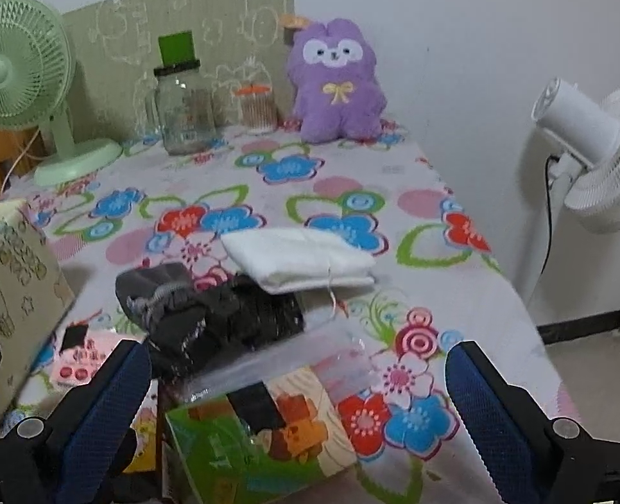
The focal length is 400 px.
Estimate how far from the lens the point at column 318, row 255 is. Use inches.
The distance between the lens and the point at column 318, row 255 is 9.8 in.
Range to the point at column 141, row 428? Use inches.
The camera sees the point at column 141, row 428 at a depth of 6.7 in.
Find the distance between the point at column 144, row 370 and the camera. Use inches.
The point at column 144, row 370 sits 4.2 in from the camera.
how far behind the point at column 65, row 370, depth-wise, is the point at column 550, row 192? Use inches.
Seen from the camera, the point at column 550, row 192 lies further off than the point at column 65, row 370 by about 15.8 in.
Depth of the point at column 291, row 232 from the viewer? Use inches.
The camera's distance to the point at column 291, row 232 comes out to 11.1 in.
